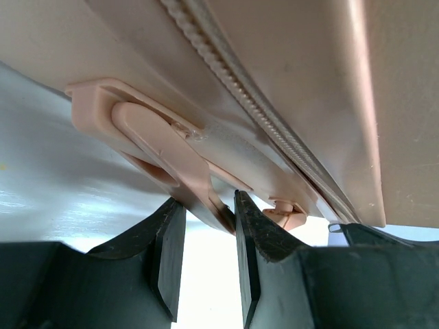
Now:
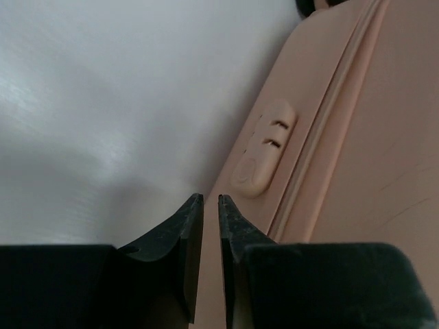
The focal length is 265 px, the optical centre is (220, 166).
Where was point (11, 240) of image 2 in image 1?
out of view
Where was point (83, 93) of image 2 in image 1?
out of view
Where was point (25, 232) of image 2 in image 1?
out of view
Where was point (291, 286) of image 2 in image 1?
on the gripper
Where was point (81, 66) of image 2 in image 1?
out of view
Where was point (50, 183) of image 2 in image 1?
out of view
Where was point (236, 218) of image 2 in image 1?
on the gripper
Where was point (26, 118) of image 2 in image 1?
out of view
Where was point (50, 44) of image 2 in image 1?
out of view
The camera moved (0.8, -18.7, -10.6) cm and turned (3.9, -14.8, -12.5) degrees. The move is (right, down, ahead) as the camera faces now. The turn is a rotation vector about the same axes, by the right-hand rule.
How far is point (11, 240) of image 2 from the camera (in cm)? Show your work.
Same point in image 1: out of view, so can't triangulate
Depth: about 16.0 cm
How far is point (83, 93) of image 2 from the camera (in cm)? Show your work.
Same point in image 1: out of view, so can't triangulate
Depth: about 17.5 cm
